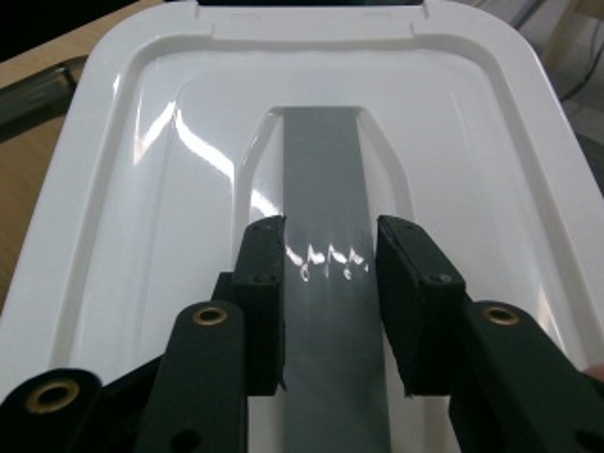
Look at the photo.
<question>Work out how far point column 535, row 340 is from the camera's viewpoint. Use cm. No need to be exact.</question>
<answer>6 centimetres</answer>
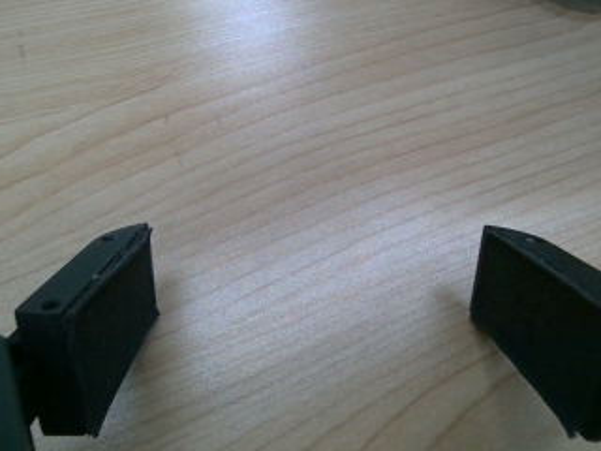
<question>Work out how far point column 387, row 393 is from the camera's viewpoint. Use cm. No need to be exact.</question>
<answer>9 centimetres</answer>
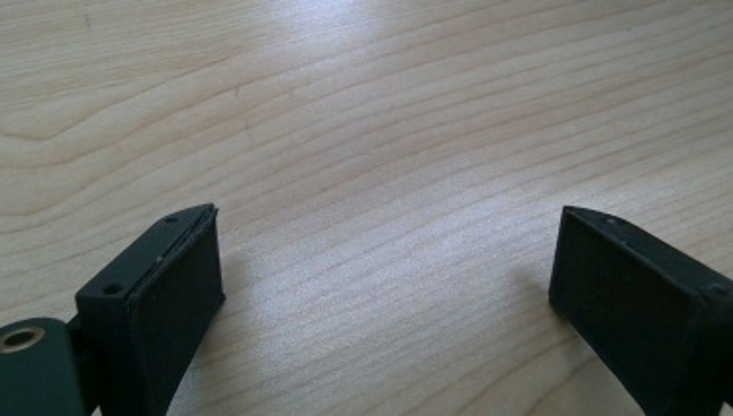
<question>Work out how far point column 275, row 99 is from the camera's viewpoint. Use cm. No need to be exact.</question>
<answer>13 centimetres</answer>
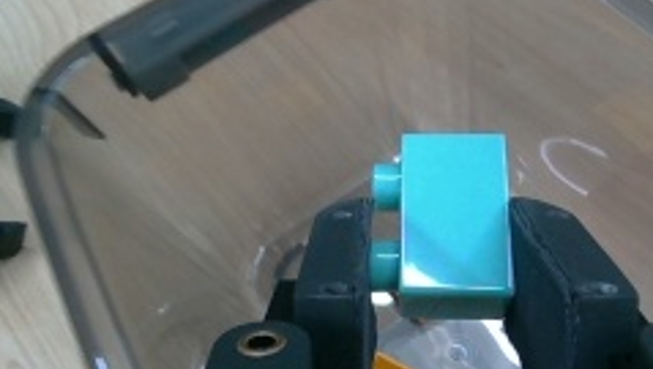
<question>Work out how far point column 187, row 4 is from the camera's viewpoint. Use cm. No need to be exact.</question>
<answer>20 centimetres</answer>
